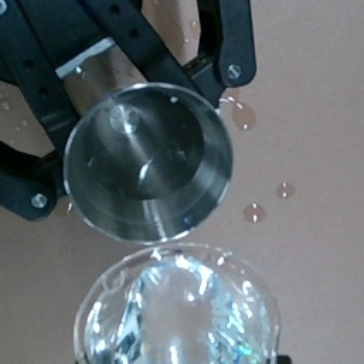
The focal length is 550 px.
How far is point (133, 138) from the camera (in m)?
0.146
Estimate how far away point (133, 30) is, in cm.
14.6
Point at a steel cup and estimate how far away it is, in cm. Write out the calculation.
Location: (149, 182)
Endpoints: (64, 162), (233, 162)
Apparent size = 233 - 64 = 169 px
Real size: about 4.6 cm
Depth = focal length * real size / apparent size = 550 * 4.6 / 169 = 15.0 cm
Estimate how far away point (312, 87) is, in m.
0.292
